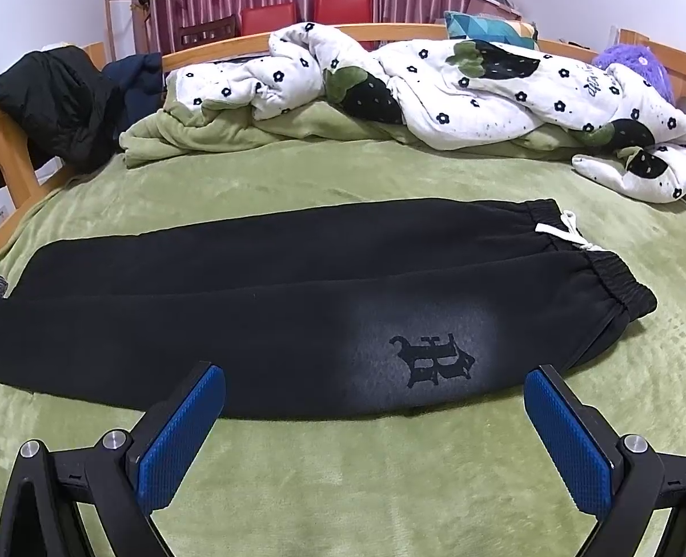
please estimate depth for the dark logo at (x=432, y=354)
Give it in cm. 30.0cm
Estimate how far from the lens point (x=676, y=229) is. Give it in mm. 437mm
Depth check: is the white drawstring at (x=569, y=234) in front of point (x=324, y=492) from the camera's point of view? no
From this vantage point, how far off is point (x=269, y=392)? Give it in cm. 28.8cm
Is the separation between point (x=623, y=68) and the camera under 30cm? no
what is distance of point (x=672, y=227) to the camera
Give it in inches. 17.4in
